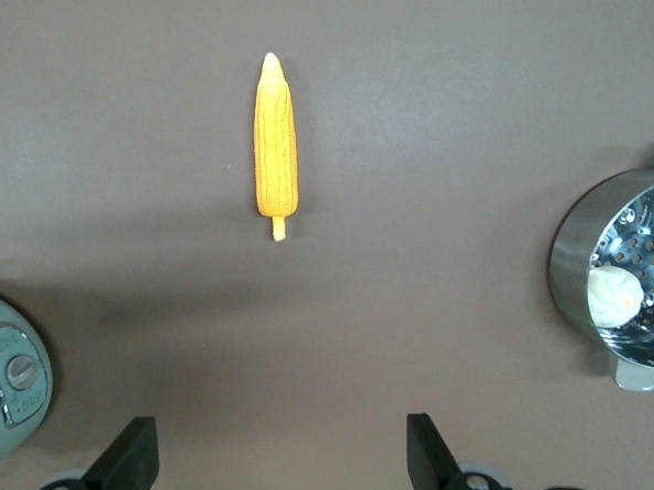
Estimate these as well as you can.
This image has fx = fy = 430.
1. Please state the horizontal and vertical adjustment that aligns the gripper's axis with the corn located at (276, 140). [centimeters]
2.5 cm left / 16.1 cm up.
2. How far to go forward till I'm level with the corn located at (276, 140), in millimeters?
324 mm.
